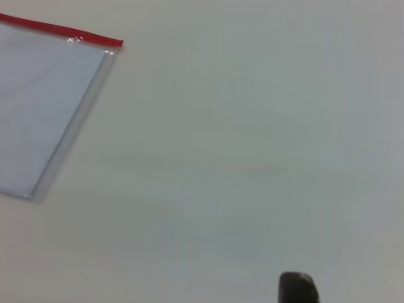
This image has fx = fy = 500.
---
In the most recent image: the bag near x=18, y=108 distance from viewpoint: 581mm
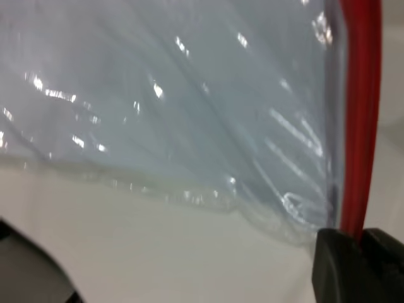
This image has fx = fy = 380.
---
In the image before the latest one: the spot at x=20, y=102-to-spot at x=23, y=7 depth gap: 88mm
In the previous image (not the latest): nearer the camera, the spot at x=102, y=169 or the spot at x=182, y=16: The spot at x=102, y=169
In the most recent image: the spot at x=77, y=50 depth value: 187mm
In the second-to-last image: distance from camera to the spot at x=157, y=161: 550mm
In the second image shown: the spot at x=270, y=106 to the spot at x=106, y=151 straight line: 90mm
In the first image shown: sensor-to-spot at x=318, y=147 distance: 570mm
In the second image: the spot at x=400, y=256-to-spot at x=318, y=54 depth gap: 53mm
